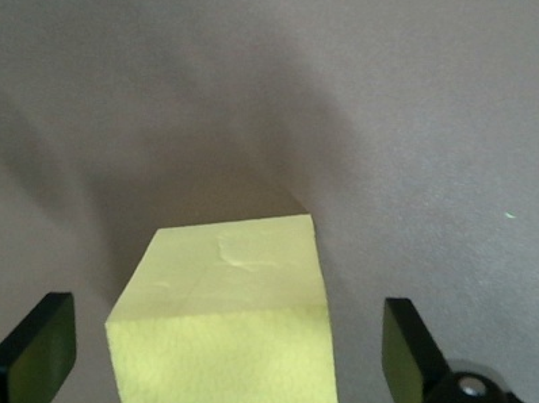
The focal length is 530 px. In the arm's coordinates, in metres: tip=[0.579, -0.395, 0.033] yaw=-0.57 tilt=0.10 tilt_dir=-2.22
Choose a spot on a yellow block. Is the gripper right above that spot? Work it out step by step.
Yellow block: at (218, 326)
Going straight down, the gripper lands at: (230, 324)
Offset right in the picture ≈ -0.001 m
Offset up in the picture ≈ 0.017 m
Picture right, in the arm's axes = (cos(yaw), sin(yaw)) = (cos(-0.57), sin(-0.57)) = (0.842, -0.540)
Picture up, in the arm's axes = (-sin(yaw), cos(yaw)) = (0.540, 0.842)
Move = offset right × picture right + offset up × picture up = -0.001 × (0.842, -0.540) + 0.017 × (0.540, 0.842) = (0.008, 0.015) m
Goal = tip + move = (0.579, -0.395) + (0.008, 0.015) = (0.587, -0.380) m
Distance to move = √(0.008² + 0.015²) = 0.017 m
Lined up (within 0.02 m)? 0.017 < 0.02, so yes
